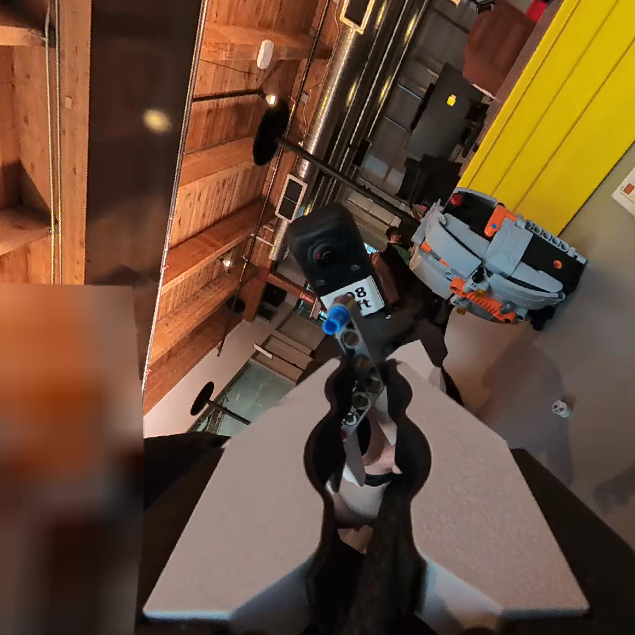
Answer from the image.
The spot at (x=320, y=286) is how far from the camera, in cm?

31.1 cm

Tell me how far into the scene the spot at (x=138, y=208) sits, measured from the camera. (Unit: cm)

371.1 cm

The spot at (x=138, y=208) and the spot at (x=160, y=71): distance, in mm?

968 mm

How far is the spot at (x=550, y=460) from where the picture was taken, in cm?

21.1 cm

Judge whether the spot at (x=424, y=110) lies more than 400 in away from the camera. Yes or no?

No

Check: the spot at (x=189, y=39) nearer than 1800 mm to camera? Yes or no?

No

